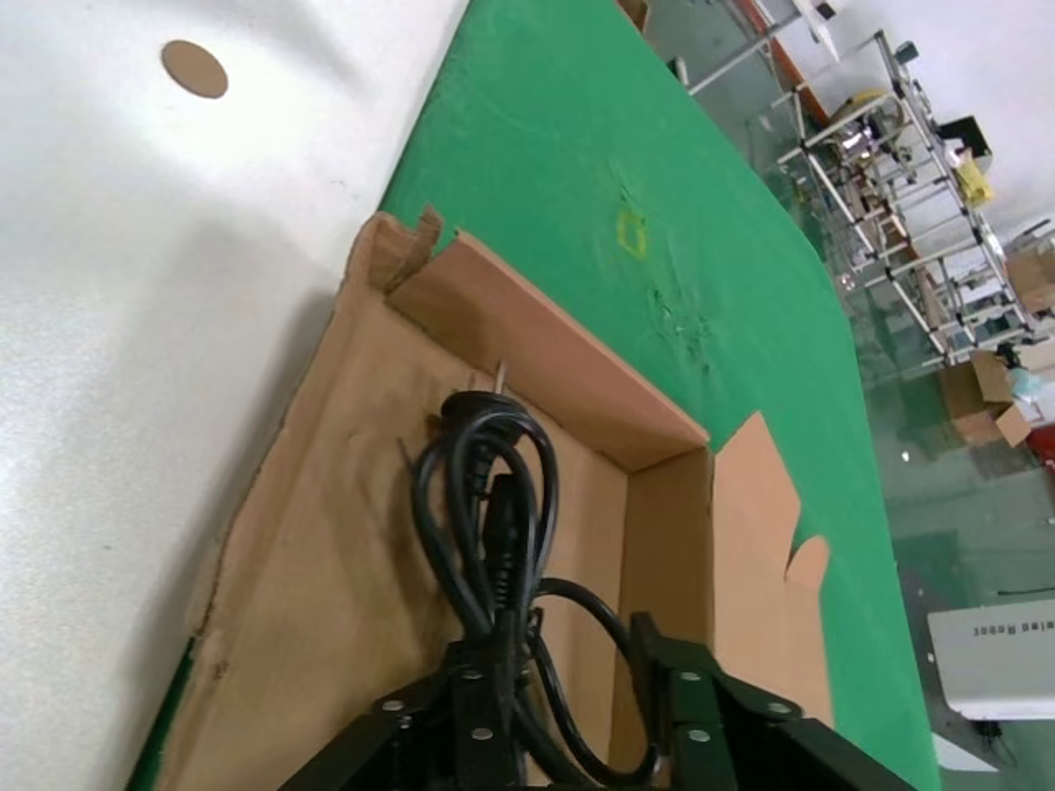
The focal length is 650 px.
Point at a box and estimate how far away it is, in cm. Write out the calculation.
Position in the image: (976, 388)
Opposite edges: (965, 362), (997, 440)
Span in the image = sqrt((997 - 965)^2 + (440 - 362)^2) = 84 px
Physical span: about 61.5 cm
Depth = focal length * physical span / span in the image = 650 * 61.5 / 84 = 475.9 cm
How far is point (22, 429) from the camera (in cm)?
18.1
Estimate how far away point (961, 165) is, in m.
3.725
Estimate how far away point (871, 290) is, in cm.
429.4
